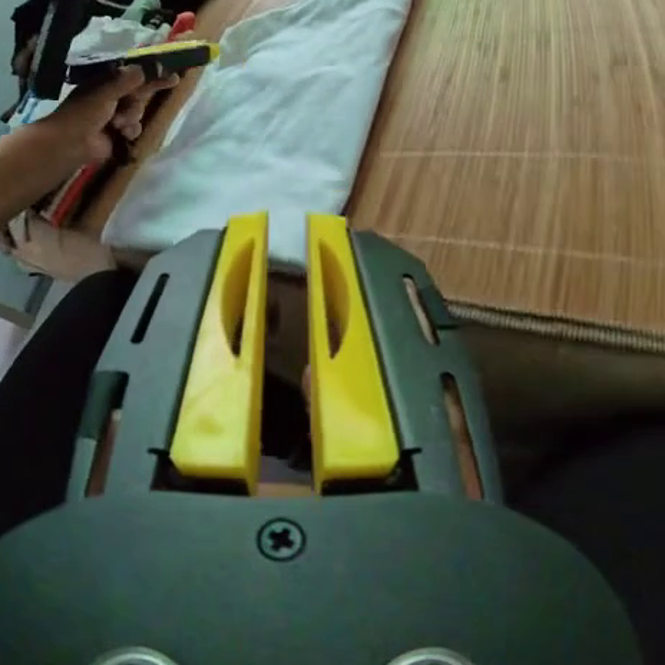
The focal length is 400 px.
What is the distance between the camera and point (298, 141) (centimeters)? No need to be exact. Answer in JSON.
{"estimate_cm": 31}
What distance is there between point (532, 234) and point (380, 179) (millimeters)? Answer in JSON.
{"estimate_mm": 117}
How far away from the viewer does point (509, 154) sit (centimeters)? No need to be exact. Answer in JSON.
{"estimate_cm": 23}
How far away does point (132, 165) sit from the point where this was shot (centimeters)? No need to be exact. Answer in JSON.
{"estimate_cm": 49}
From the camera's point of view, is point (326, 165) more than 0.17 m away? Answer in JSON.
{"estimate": true}
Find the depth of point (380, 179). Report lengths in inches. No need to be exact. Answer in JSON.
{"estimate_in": 11}
